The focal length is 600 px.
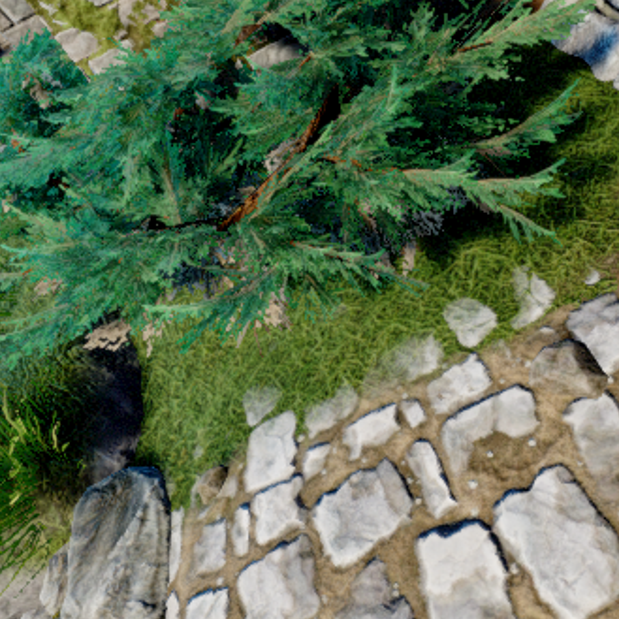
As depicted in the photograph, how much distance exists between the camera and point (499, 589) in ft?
6.15

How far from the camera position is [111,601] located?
2.79 m

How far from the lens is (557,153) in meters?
2.72

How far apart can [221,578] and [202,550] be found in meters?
0.19

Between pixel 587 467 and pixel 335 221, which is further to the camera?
pixel 335 221

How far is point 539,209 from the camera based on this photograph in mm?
2588

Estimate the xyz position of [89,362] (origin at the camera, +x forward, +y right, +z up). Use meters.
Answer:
(3.65, -1.24, -0.29)

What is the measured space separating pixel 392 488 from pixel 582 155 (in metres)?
1.72

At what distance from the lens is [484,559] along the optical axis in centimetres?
195

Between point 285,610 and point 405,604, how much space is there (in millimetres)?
474

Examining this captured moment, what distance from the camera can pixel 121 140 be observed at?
2.48m

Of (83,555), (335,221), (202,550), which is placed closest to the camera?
(335,221)

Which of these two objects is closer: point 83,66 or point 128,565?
point 128,565

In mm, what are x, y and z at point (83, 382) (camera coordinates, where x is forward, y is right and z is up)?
(3573, -1241, -400)

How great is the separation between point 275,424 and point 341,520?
63cm

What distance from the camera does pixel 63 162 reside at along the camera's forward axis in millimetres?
2660

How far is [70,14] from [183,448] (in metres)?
2.39

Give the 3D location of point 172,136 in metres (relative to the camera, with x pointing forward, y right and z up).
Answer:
(2.99, -0.65, 0.85)

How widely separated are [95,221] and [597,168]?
2230mm

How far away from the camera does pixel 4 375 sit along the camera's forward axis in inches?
148

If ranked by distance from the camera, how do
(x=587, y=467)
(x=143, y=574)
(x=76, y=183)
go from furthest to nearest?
(x=76, y=183), (x=143, y=574), (x=587, y=467)

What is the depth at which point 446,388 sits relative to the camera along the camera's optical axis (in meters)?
2.36

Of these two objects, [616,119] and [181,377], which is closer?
[616,119]
